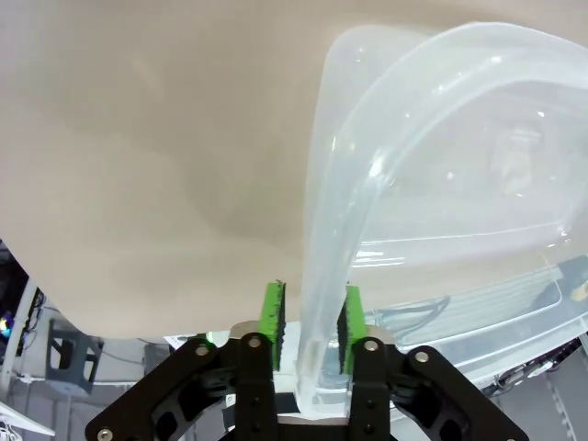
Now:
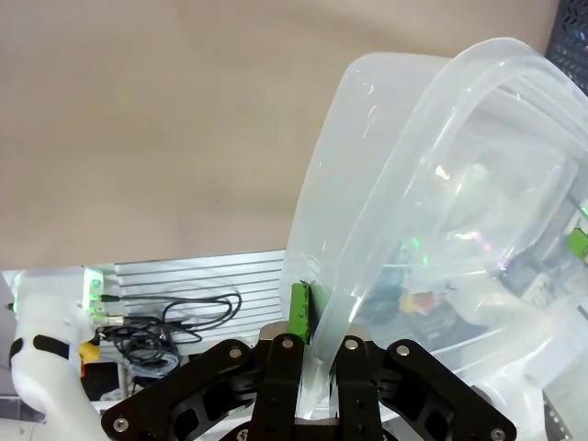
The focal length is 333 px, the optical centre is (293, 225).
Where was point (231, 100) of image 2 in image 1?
out of view
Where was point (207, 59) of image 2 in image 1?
out of view
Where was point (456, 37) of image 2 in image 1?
out of view
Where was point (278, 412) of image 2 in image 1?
on the gripper
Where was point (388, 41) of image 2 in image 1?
out of view
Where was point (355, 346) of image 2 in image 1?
on the gripper
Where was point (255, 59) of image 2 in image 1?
out of view
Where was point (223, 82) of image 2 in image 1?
out of view
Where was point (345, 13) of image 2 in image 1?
out of view
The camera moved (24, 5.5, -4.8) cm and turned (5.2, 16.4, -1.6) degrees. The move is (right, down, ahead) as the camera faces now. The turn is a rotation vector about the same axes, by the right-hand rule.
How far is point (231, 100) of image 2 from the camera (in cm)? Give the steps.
Match in image 1: out of view, so can't triangulate
Estimated depth: about 28.7 cm
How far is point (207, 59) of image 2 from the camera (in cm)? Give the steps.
Match in image 1: out of view, so can't triangulate
Estimated depth: about 25.3 cm
